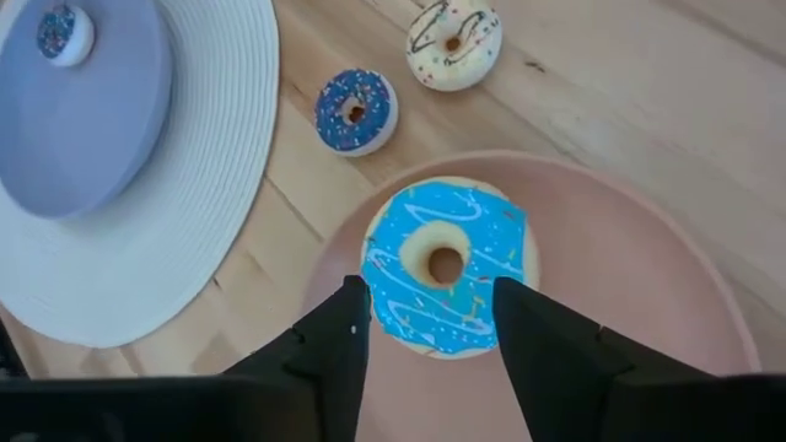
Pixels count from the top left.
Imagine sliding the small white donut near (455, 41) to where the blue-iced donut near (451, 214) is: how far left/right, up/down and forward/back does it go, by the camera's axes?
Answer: left: 0.006 m; down: 0.086 m; back: 0.027 m
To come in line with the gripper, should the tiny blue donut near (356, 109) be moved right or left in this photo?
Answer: right
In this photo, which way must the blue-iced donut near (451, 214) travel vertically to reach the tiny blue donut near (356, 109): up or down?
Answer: up
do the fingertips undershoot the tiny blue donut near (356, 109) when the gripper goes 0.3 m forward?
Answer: no
